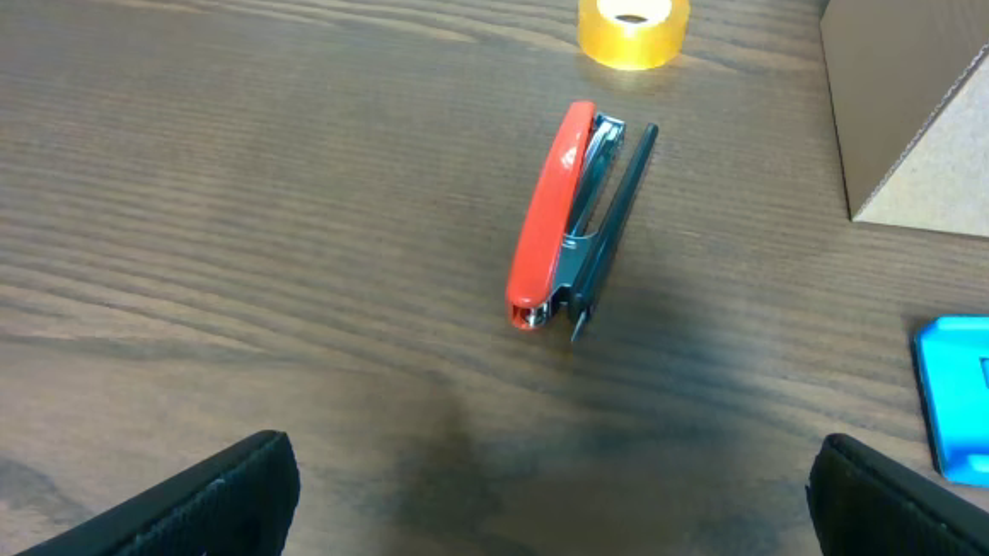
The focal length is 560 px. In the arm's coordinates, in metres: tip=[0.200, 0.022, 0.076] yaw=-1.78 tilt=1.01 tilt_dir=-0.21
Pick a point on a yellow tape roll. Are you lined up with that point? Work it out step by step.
Yellow tape roll: pixel (635, 7)
Spot straight below the gripper: (544, 527)
Gap right in the image ≈ 0.043 m
Gap up in the image ≈ 0.240 m
Image right, in the arm's axes = (cos(yaw), sin(yaw)) = (cos(-1.78), sin(-1.78)) = (-0.208, -0.978)
Image up, in the arm's axes = (-sin(yaw), cos(yaw)) = (0.978, -0.208)
Move = gap right * image right + gap up * image up = 0.043 * (-0.208, -0.978) + 0.240 * (0.978, -0.208) = (0.226, -0.092) m
Target = tip + move = (0.200, 0.022) + (0.226, -0.092) = (0.426, -0.070) m
Length of the move = sqrt(0.226^2 + (-0.092)^2) = 0.244 m
Lined up (within 0.02 m)? 0.244 >= 0.02, so no
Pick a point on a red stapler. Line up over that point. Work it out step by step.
Red stapler: pixel (563, 260)
Spot straight below the gripper: (544, 527)
Gap right in the image ≈ 0.006 m
Gap up in the image ≈ 0.084 m
Image right, in the arm's axes = (cos(yaw), sin(yaw)) = (cos(-1.78), sin(-1.78)) = (-0.208, -0.978)
Image up, in the arm's axes = (-sin(yaw), cos(yaw)) = (0.978, -0.208)
Move = gap right * image right + gap up * image up = 0.006 * (-0.208, -0.978) + 0.084 * (0.978, -0.208) = (0.081, -0.023) m
Target = tip + move = (0.200, 0.022) + (0.081, -0.023) = (0.281, -0.001) m
Length of the move = sqrt(0.081^2 + (-0.023)^2) = 0.084 m
Already lined up (within 0.02 m)? 0.084 >= 0.02, so no
